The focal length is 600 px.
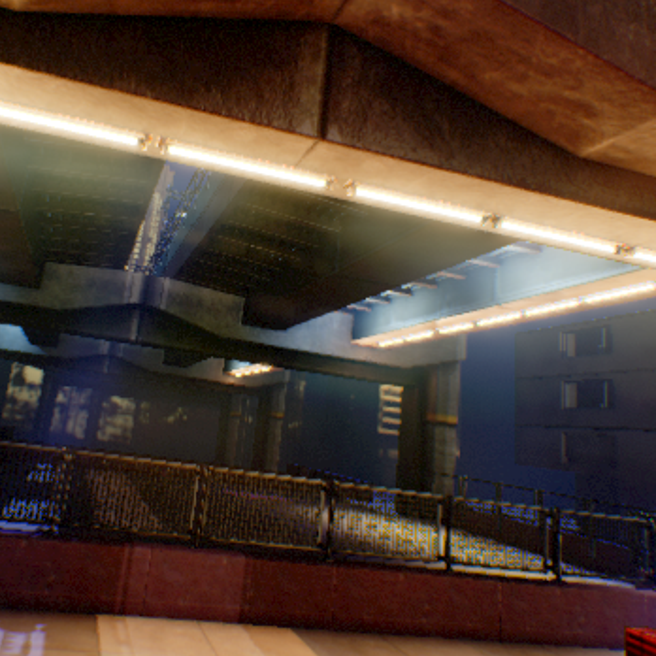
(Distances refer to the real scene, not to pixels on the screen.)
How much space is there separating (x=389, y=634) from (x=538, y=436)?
32.3 metres

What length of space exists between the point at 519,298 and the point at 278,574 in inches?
476

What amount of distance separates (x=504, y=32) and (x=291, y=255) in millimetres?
14971

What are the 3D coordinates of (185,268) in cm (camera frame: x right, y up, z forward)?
(-614, 260, 2475)

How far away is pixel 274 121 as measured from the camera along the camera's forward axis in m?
6.69

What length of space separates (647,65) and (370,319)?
2125 cm

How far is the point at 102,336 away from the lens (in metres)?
26.5

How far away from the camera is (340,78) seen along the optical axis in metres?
7.12

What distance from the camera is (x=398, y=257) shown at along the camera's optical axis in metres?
16.0

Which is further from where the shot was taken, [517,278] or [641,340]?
[641,340]

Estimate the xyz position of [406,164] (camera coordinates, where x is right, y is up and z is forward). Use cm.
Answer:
(89, 203, 743)

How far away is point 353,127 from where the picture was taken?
710 centimetres

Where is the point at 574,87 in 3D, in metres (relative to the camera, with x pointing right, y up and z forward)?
(2.72, 2.78, 7.18)

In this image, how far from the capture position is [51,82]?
586cm

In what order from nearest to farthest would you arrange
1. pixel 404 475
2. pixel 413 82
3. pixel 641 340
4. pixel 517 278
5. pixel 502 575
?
pixel 413 82 → pixel 502 575 → pixel 517 278 → pixel 404 475 → pixel 641 340

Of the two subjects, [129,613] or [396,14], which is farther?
[129,613]

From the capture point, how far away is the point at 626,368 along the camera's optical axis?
1401 inches

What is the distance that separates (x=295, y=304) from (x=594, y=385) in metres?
22.9

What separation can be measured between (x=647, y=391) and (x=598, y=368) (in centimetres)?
325

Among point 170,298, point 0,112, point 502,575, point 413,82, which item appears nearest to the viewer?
point 0,112

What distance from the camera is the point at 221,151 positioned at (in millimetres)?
7285

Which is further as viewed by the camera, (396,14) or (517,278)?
(517,278)

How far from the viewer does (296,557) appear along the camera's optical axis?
34.6 ft
